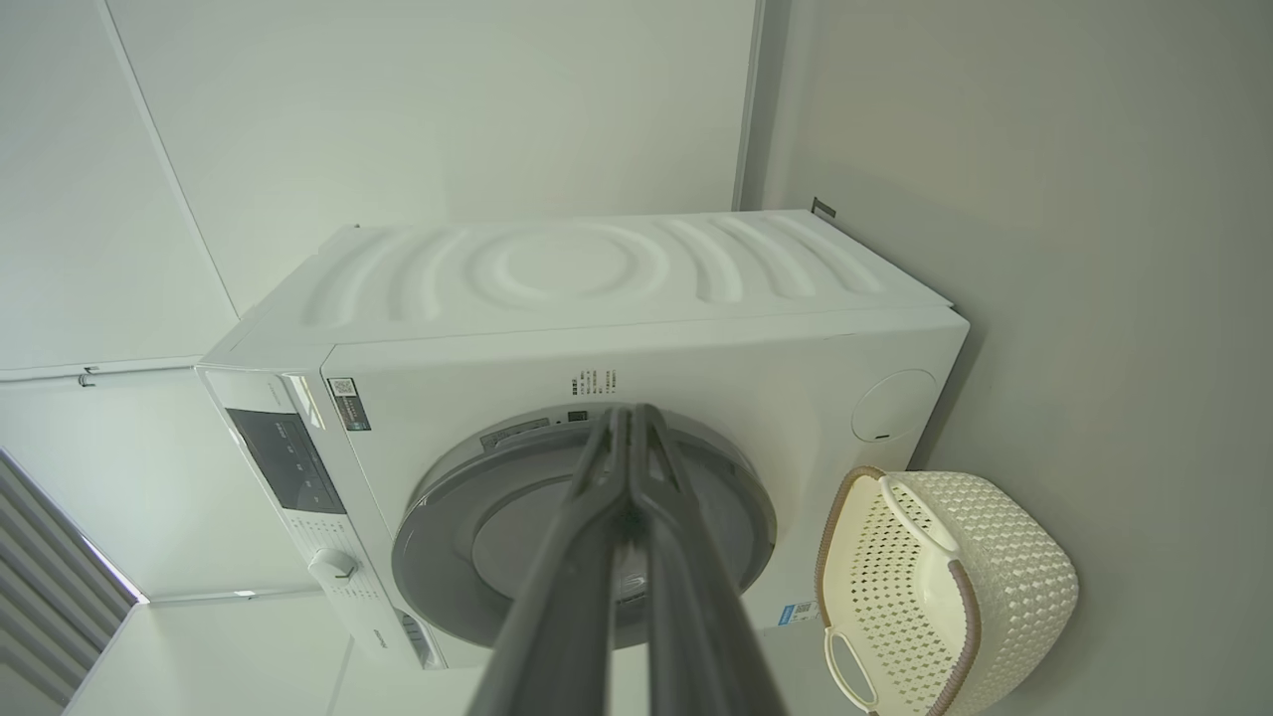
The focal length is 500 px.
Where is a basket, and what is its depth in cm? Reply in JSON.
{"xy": [1014, 577], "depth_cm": 43.3}
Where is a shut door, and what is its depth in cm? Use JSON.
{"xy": [467, 538], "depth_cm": 53.9}
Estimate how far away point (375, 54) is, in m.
0.843
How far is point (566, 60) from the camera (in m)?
0.892
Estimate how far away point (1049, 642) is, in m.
0.430
